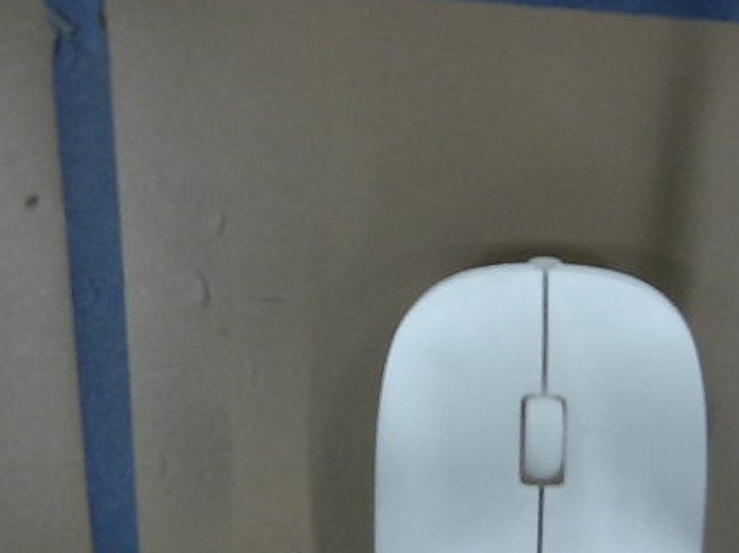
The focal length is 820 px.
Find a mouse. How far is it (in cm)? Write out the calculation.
Position in the image: (541, 434)
Edges: (376, 476), (704, 476)
Size in pixels = 704 - 376 = 328 px
Actual size ≈ 5.7 cm
Depth = focal length × actual size / size in pixels = 820 × 5.7 / 328 = 14.2 cm
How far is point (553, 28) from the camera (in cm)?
13.8
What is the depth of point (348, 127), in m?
0.144
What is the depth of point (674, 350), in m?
0.139
